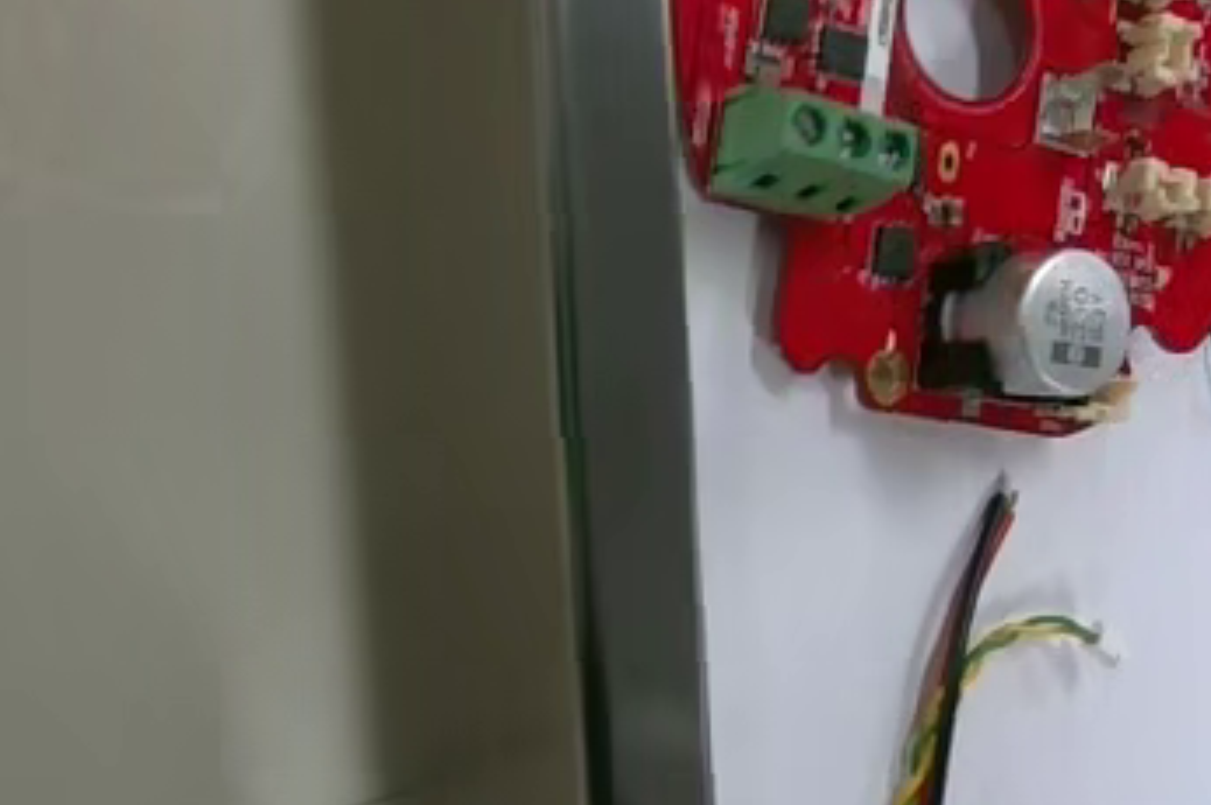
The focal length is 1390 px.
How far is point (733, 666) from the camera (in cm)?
15.3
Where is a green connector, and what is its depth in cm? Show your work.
Position in the image: (792, 152)
Opposite edges: (717, 137), (913, 176)
Apparent size = √((913 − 717)² + (176 − 137)²) = 200 px
Real size ≈ 2.2 cm
Depth = focal length × real size / apparent size = 1390 × 2.2 / 200 = 15.3 cm
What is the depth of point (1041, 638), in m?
0.19
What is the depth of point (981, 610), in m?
0.18
